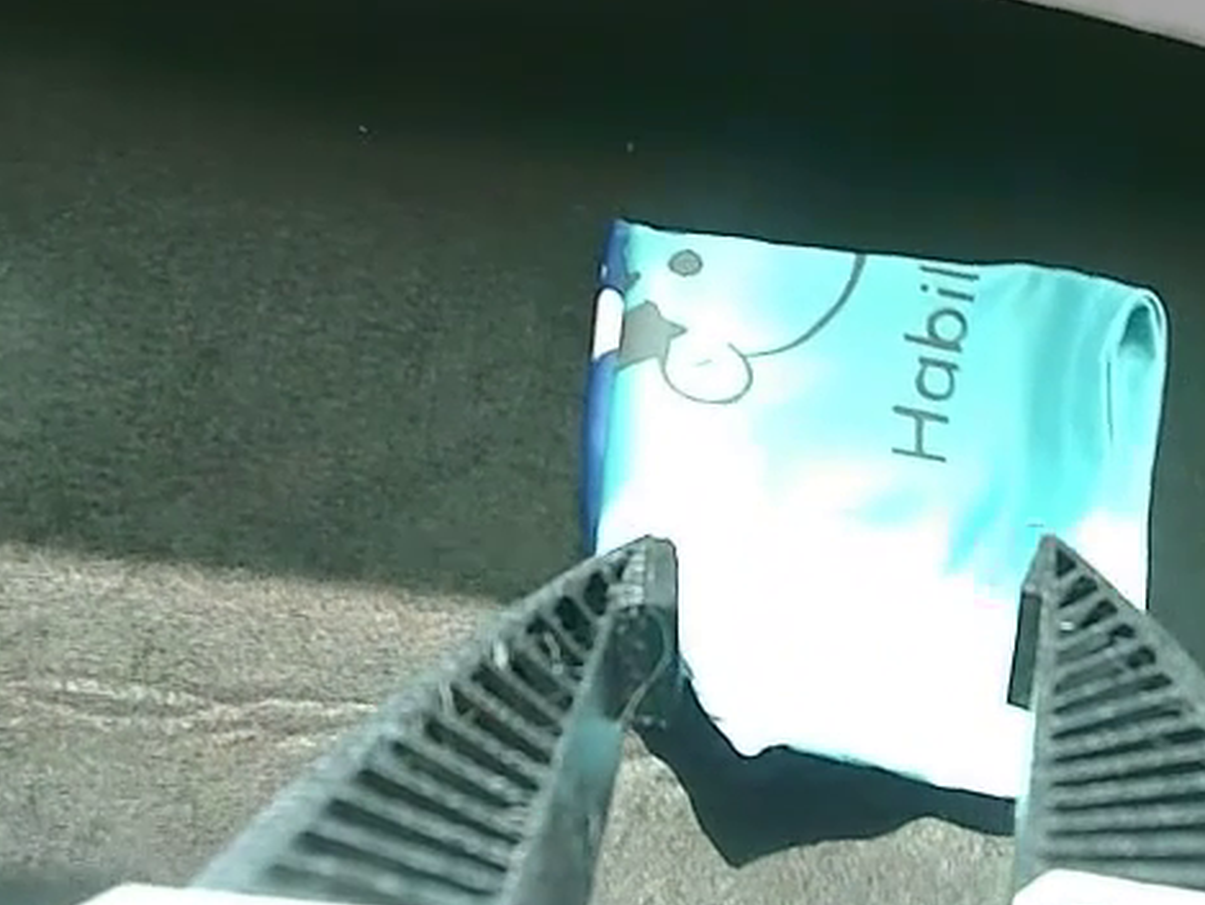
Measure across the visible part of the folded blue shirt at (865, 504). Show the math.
Actual size: about 18.0 cm
Endpoints: (838, 840), (886, 256)
Size in pixels = sqrt((886 - 838)^2 + (840 - 256)^2) = 586 px
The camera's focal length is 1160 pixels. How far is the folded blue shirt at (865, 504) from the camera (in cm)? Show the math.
Distance from the camera = focal length * actual size / size in pixels = 1160 * 18.0 / 586 = 35.6 cm
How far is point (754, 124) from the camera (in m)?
0.428
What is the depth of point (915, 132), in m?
0.444
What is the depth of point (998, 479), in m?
0.357
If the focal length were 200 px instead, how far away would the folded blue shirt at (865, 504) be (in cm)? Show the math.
Distance from the camera = focal length * actual size / size in pixels = 200 * 18.0 / 586 = 6.1 cm
